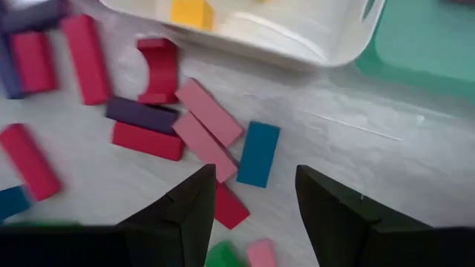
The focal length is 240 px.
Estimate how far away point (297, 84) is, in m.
0.23
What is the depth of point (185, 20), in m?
0.21
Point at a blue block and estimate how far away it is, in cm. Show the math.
Location: (263, 133)
Edges: (250, 183), (265, 124)
Apparent size = √((265 - 250)² + (183 - 124)²) = 61 px
Physical size ≈ 6.0 cm
Distance from the camera = focal length × physical size / apparent size = 240 × 6.0 / 61 = 23.6 cm
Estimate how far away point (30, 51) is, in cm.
26.0
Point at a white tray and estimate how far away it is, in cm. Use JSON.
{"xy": [297, 33], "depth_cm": 22.5}
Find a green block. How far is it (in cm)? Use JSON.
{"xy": [218, 254], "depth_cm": 24.3}
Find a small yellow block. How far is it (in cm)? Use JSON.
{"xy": [191, 11], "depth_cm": 20.8}
